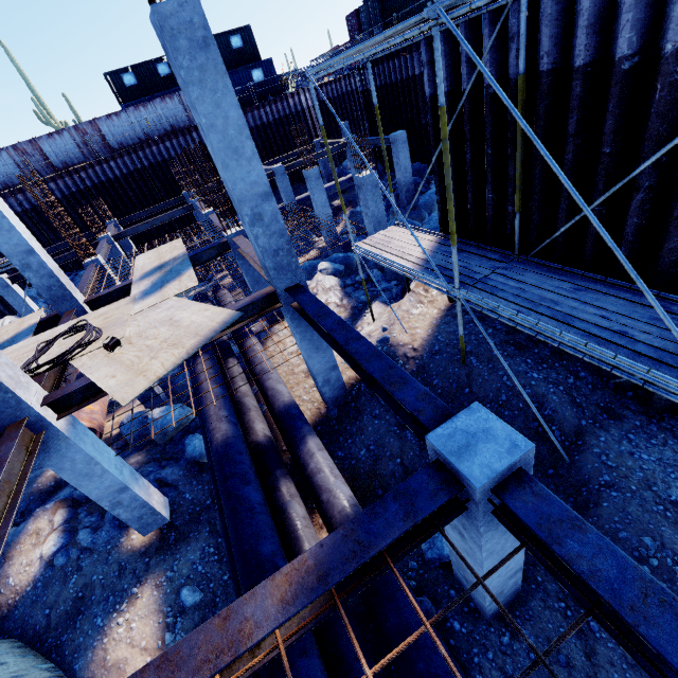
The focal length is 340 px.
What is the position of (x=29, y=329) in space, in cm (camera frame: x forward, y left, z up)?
(893, 816, 24)

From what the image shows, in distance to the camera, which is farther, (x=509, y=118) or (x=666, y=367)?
(x=509, y=118)

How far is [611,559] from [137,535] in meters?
9.46

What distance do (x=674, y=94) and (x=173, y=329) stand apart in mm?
7886

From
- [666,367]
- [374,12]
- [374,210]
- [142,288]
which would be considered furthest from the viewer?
[374,12]

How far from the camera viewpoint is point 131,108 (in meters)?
24.6

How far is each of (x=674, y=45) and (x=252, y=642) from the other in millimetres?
6802

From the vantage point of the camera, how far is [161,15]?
13.9 ft

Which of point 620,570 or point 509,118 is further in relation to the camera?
point 509,118

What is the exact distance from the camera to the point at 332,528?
217 inches

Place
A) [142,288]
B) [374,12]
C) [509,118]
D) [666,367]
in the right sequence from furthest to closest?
1. [374,12]
2. [142,288]
3. [509,118]
4. [666,367]

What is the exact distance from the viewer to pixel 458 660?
14.2 feet

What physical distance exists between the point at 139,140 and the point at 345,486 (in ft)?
99.5

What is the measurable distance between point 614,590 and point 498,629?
3.44m

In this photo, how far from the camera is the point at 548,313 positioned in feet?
17.0

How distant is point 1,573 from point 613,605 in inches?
466

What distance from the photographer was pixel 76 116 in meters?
30.1

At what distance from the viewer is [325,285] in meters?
14.0

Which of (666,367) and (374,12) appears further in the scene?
(374,12)

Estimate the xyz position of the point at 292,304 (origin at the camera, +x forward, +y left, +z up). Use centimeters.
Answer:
(675, 92, 69)

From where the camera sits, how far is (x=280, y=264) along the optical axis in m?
6.32

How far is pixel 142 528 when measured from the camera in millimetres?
7488

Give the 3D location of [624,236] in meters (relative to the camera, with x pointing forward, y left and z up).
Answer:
(4.93, -4.16, 1.49)
